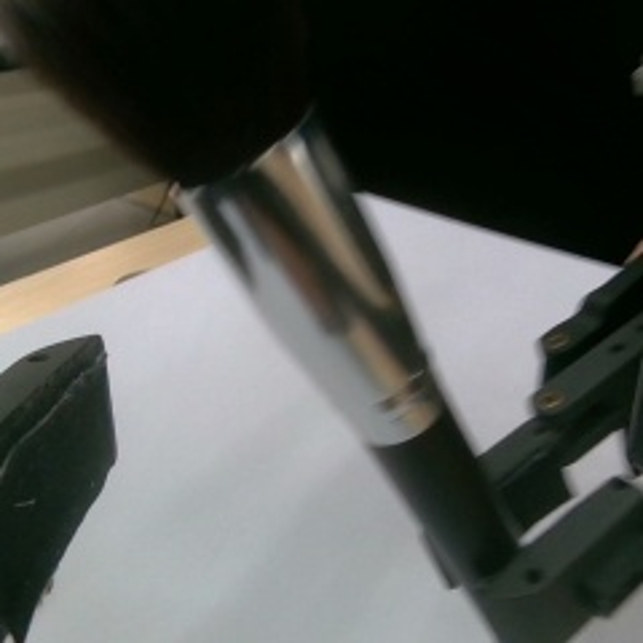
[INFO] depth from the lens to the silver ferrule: 5.8 cm
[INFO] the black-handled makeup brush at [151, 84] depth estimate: 4.7 cm
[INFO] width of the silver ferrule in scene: 1.5 cm
